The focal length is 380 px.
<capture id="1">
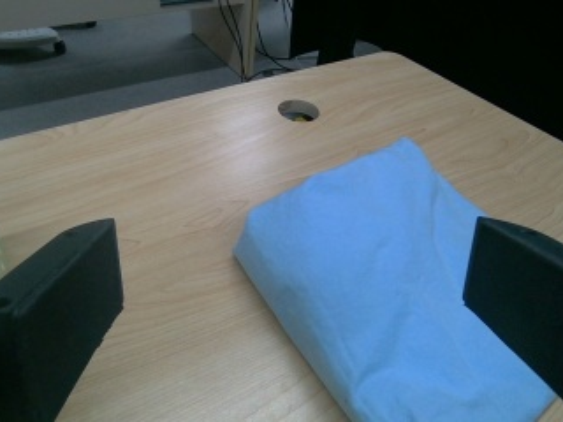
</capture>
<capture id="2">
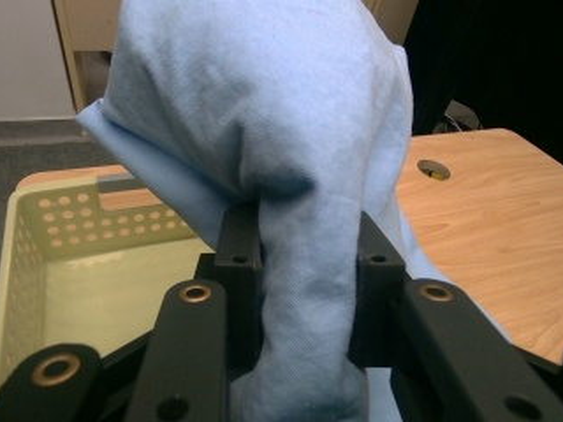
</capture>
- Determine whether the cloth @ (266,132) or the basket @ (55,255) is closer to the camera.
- the cloth
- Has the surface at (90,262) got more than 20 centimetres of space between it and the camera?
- yes
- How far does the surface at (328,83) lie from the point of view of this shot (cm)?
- 8.4 centimetres
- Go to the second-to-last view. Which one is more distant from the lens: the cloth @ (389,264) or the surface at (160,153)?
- the surface at (160,153)
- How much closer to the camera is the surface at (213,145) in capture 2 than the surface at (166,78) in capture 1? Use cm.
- 156.3 centimetres
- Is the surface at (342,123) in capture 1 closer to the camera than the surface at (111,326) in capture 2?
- no
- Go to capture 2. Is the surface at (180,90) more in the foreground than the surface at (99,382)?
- no
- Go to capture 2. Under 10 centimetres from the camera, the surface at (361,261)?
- yes
